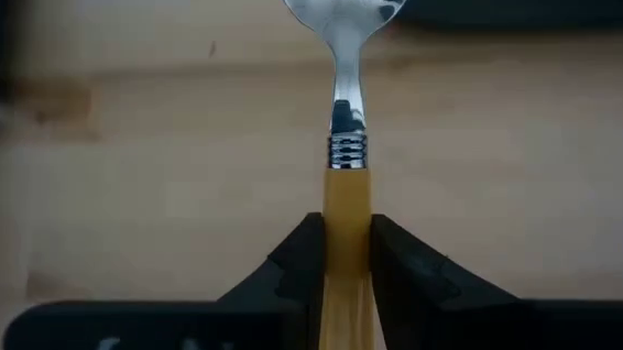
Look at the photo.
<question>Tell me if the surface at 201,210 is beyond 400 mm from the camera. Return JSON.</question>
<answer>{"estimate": false}</answer>
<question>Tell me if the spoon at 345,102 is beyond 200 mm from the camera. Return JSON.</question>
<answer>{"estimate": false}</answer>
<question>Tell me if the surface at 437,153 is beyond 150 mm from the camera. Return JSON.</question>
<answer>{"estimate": true}</answer>
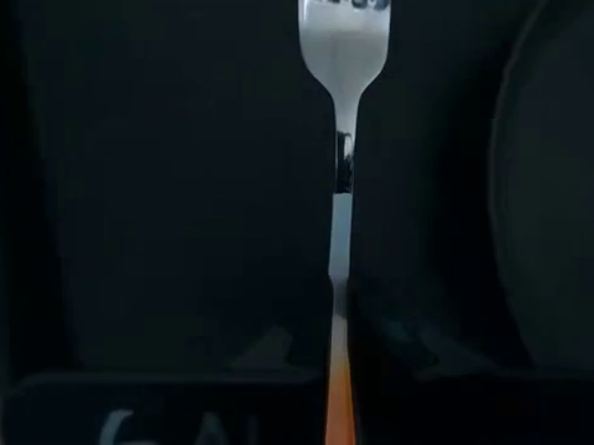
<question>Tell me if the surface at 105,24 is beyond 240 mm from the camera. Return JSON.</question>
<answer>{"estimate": false}</answer>
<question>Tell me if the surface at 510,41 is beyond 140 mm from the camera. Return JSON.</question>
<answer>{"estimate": true}</answer>
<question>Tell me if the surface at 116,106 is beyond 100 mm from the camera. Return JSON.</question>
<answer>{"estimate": true}</answer>
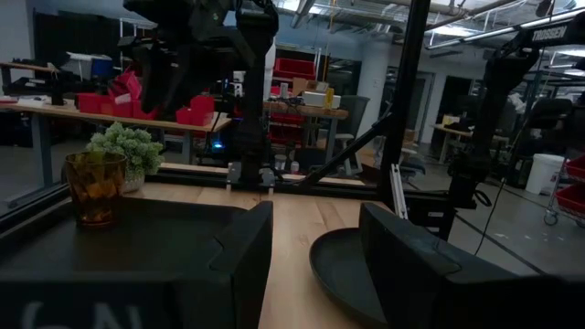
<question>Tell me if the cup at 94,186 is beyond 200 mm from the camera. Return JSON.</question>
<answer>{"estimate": true}</answer>
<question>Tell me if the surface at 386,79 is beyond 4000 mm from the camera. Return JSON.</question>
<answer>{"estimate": true}</answer>
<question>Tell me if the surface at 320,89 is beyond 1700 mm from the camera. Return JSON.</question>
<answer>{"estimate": true}</answer>
